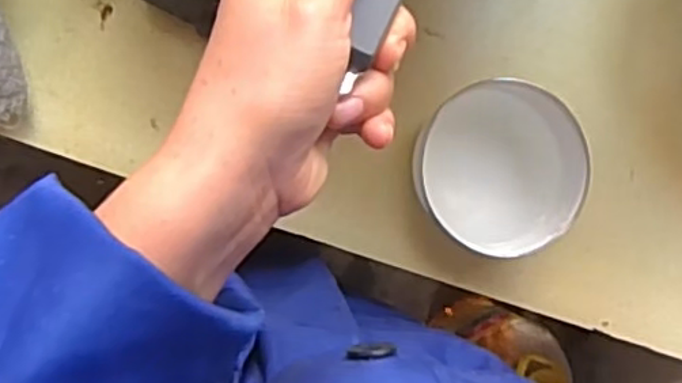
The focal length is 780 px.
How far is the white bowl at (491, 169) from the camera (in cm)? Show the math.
Edges: (501, 79), (501, 259)
Real size ≈ 15.3 cm
Size in pixels = 259 - 79 = 180 px
Distance from the camera = focal length * real size / size in pixels = 780 * 15.3 / 180 = 66.3 cm
